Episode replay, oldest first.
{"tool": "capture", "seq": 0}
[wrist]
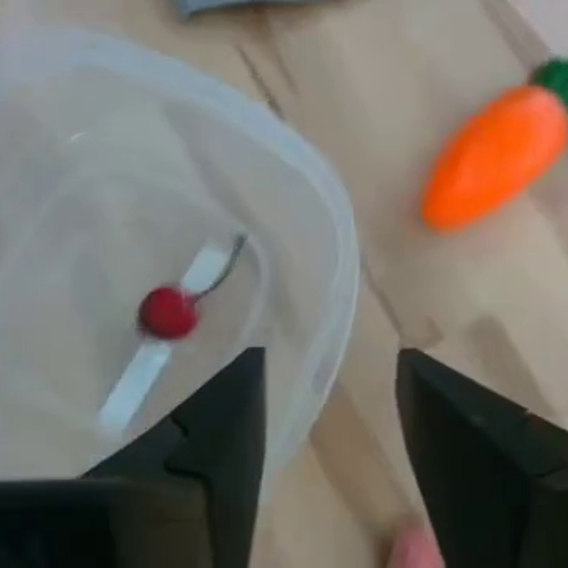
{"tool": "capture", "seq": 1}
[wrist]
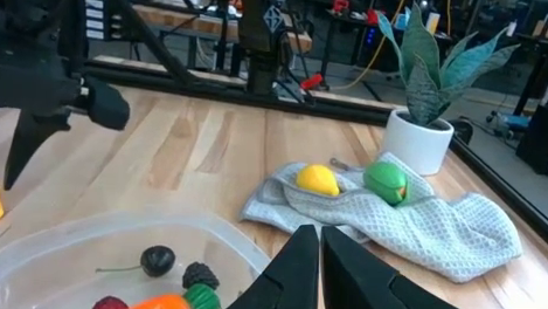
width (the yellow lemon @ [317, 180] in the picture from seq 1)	4.5 centimetres
